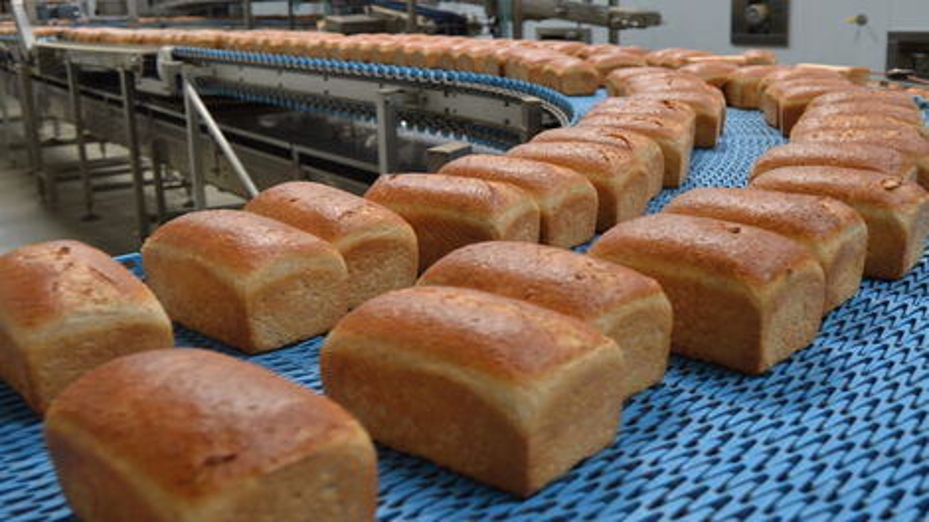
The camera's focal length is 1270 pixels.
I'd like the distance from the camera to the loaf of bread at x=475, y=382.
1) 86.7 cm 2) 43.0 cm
1
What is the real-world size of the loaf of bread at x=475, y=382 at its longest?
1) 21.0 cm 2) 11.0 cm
1
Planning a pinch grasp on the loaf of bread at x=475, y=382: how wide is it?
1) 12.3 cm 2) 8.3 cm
1
